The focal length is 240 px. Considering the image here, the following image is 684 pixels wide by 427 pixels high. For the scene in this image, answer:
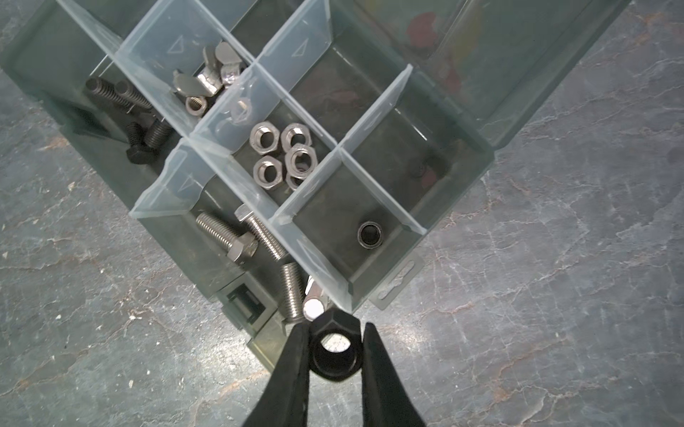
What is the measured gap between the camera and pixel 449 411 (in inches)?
7.67

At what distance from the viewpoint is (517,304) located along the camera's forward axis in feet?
0.63

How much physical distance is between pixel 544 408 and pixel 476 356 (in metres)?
0.06

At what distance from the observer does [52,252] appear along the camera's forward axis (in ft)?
0.72

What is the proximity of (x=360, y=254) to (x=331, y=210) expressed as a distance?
42 millimetres

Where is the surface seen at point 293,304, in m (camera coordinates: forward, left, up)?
(0.186, 0.034, -0.073)

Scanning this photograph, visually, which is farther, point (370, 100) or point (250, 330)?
point (370, 100)

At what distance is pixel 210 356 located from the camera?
20.8cm

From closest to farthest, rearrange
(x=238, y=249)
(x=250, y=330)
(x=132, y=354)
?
(x=250, y=330)
(x=238, y=249)
(x=132, y=354)

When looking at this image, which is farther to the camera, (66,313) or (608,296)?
(66,313)

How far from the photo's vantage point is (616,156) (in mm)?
190

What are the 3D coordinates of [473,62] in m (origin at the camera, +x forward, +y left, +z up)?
(0.197, -0.113, 0.110)

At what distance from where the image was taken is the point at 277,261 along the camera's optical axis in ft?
0.67

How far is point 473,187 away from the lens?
19.7 centimetres

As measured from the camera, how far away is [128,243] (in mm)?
215

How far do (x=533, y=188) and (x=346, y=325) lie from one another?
0.642 feet

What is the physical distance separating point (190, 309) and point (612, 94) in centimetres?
38.9
